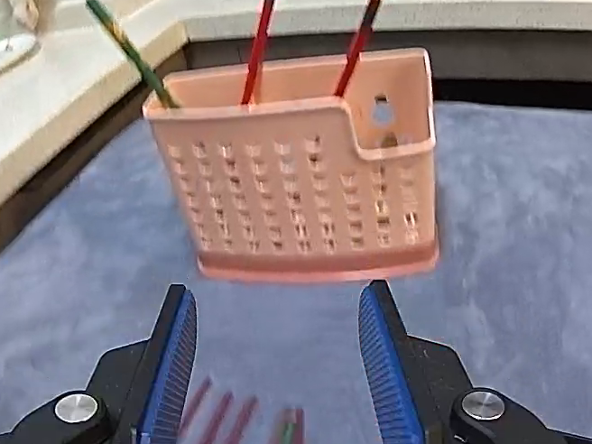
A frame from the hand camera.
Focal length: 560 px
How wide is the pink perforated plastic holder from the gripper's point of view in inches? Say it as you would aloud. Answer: seven inches
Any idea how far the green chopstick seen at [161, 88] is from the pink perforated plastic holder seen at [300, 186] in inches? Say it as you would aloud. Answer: five inches
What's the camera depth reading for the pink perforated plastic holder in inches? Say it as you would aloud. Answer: fourteen inches
